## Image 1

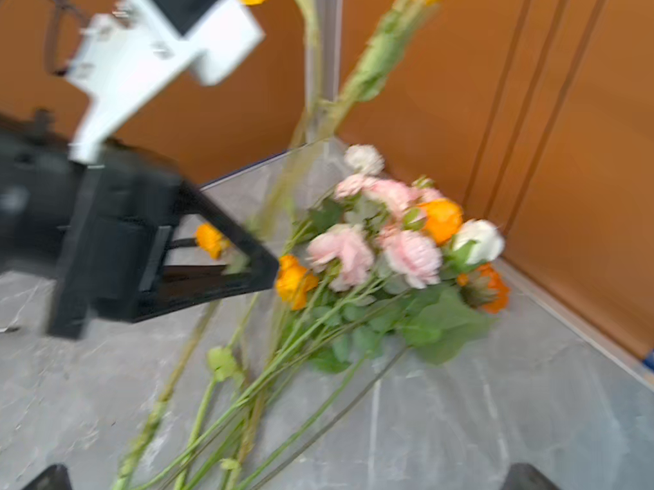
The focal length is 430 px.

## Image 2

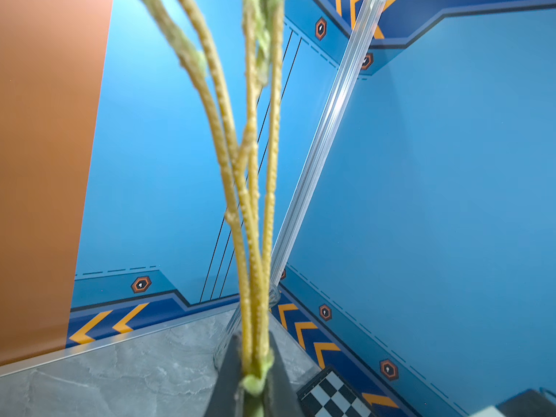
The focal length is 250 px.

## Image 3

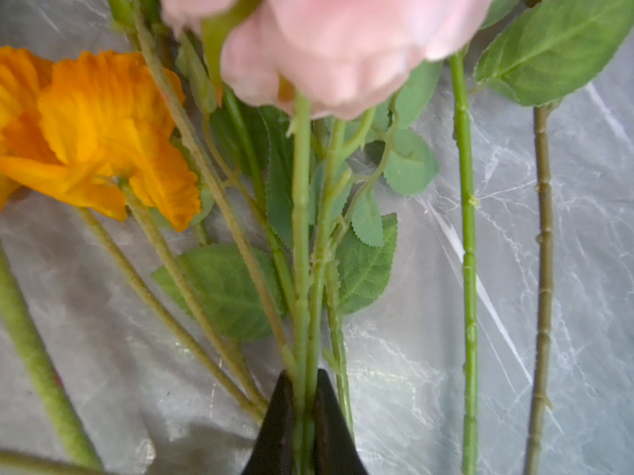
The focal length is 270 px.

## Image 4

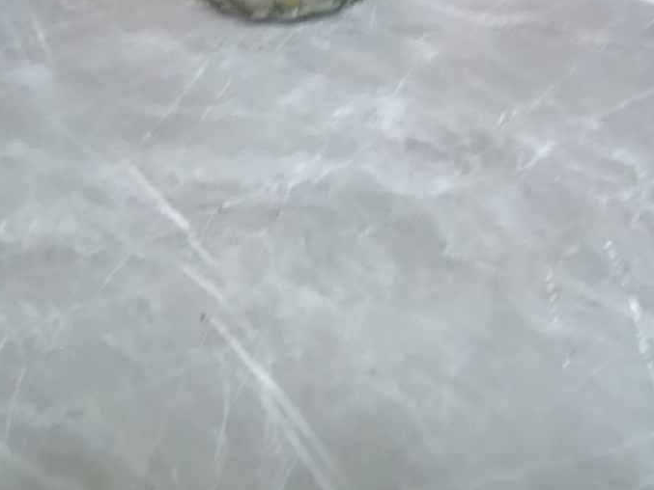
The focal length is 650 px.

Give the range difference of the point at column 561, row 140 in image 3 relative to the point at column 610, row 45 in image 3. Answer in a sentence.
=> The point at column 561, row 140 in image 3 sits deeper in the scene than the point at column 610, row 45 in image 3, by 0.055 m.
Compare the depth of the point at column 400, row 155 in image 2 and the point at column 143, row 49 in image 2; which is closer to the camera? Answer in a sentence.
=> Between the point at column 400, row 155 in image 2 and the point at column 143, row 49 in image 2, the one closer to the camera is the point at column 143, row 49 in image 2.
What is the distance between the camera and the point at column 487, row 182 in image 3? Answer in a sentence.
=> In camera coordinates, the point at column 487, row 182 in image 3 has a depth of 0.142 m.
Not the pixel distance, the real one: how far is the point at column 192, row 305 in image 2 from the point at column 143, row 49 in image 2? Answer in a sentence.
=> As the crow flies, the point at column 192, row 305 in image 2 to the point at column 143, row 49 in image 2 is 0.611 m.
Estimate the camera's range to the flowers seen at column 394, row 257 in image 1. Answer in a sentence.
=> The distance from the camera to the flowers seen at column 394, row 257 in image 1 comes out to 0.475 m.
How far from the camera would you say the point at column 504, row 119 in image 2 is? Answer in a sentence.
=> The range from the camera to the point at column 504, row 119 in image 2 is 0.539 m.
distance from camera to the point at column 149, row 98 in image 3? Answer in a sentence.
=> From the lens, the point at column 149, row 98 in image 3 is about 0.081 m away.
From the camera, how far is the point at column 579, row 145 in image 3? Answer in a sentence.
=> Relative to the camera, the point at column 579, row 145 in image 3 sits at a depth of 0.155 m.
